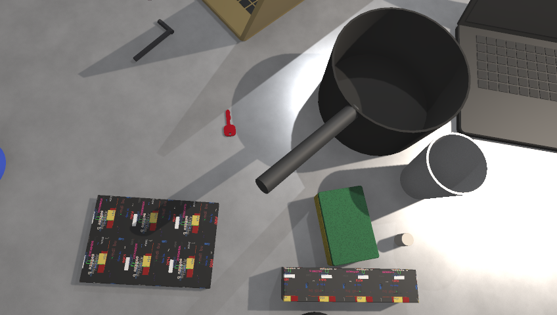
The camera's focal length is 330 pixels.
[request] How far into the scene is the book at (151, 242), counting from the camera (metres)?
[reply] approx. 0.471 m
[request] What depth does the camera see the point at (528, 102) at (metres)?
[reply] approx. 0.590 m
[request] How far off is the cup at (448, 167) from whoever took this picture (metres)?
[reply] approx. 0.509 m
[request] How far off is the hex key at (156, 41) from whoever took this picture (metres)?
[reply] approx. 0.570 m
[request] Estimate the camera's range to the box at (349, 285). Measure in metres.
[reply] approx. 0.450 m
[request] Give me the range from the camera to the point at (485, 314). Measure in metres.
[reply] approx. 0.491 m
[request] Has the point at (439, 75) got more than 1 m of space between it and the camera? Write 1 for yes and 0 for no.
[reply] 0
